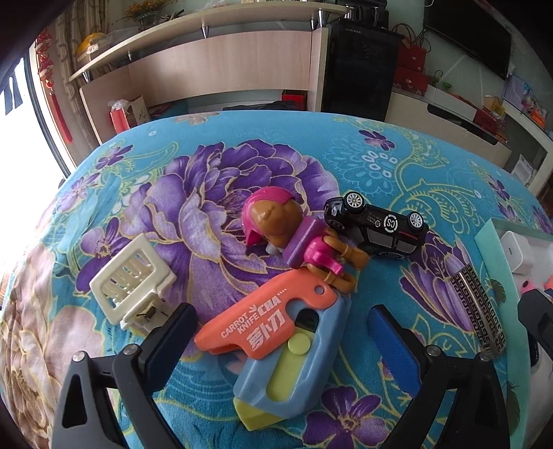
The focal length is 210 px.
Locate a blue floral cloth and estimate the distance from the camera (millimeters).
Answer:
(346,166), 188 millimeters

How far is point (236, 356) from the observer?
0.098 m

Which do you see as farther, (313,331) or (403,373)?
(313,331)

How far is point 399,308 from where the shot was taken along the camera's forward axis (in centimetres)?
11.4

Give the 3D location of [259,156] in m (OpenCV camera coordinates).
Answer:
(-0.021, -0.086, 0.197)

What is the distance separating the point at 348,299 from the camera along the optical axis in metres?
0.104

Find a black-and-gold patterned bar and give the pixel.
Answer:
(479, 313)

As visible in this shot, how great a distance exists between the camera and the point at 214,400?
83 millimetres

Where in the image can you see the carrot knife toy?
[277, 340]

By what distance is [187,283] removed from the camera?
0.399 ft

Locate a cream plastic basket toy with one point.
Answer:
(133, 282)

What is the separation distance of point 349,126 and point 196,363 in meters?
0.291

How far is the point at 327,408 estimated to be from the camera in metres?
0.081

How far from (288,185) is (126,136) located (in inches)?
12.28

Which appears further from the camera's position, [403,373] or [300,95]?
[300,95]

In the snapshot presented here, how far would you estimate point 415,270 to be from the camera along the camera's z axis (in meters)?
0.130

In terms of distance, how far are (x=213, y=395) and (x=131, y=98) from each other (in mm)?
1616

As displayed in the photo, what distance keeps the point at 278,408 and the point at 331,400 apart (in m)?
0.031

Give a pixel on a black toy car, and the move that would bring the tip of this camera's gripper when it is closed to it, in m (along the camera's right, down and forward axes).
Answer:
(375,228), offset (0.057, -0.044, -0.013)

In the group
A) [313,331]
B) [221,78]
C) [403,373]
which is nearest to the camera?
[403,373]

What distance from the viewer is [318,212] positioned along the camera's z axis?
0.156 m

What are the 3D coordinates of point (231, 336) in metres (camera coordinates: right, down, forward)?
(-0.022, 0.043, 0.089)
